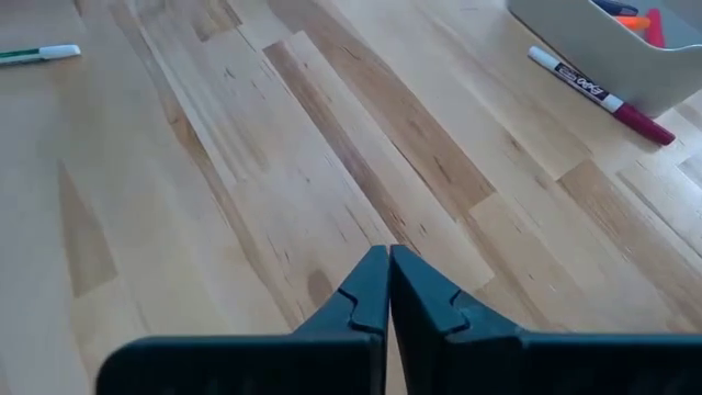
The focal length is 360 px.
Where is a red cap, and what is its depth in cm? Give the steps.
Location: (627, 114)
Endpoints: (619, 109), (669, 143)
Apparent span = √((669 − 619)² + (143 − 109)²) = 60 px
Real span ≈ 4.7 cm
Depth = focal length × real span ÷ apparent span = 360 × 4.7 ÷ 60 = 28.2 cm
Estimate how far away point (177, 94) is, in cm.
31.4
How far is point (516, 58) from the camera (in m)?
0.327
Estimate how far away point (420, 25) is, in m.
0.343
